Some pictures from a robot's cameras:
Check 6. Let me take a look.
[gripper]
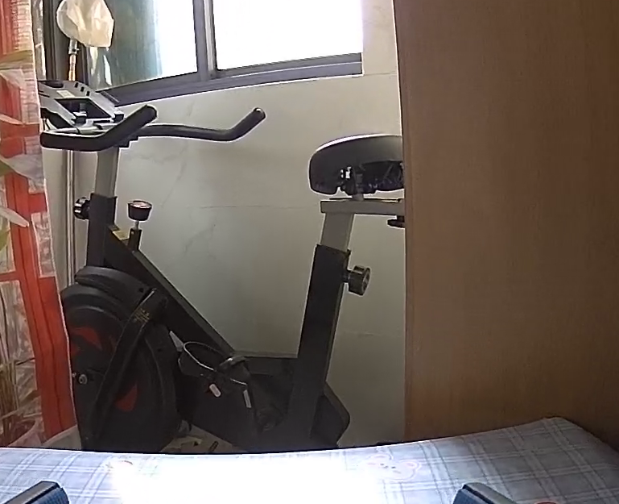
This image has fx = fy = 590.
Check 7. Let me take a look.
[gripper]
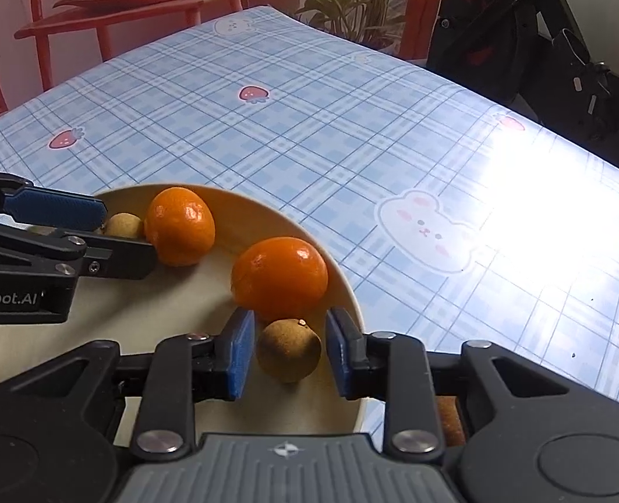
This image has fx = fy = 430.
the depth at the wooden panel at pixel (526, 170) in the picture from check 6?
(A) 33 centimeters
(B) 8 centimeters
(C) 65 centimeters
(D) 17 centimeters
C
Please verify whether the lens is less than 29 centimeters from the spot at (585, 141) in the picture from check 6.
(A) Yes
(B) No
B
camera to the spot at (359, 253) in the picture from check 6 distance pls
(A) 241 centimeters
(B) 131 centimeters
B
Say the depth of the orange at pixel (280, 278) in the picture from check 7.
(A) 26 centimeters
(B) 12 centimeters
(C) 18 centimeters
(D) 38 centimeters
C
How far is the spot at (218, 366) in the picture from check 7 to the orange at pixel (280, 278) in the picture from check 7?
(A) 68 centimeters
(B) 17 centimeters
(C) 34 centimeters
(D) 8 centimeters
D
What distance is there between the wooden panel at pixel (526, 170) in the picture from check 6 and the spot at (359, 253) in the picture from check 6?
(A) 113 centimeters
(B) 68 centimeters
B
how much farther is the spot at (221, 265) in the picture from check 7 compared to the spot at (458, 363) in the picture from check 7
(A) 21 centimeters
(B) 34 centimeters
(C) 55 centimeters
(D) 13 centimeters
D
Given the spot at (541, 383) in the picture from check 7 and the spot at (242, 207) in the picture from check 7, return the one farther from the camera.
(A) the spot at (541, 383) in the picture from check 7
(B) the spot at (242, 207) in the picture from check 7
B
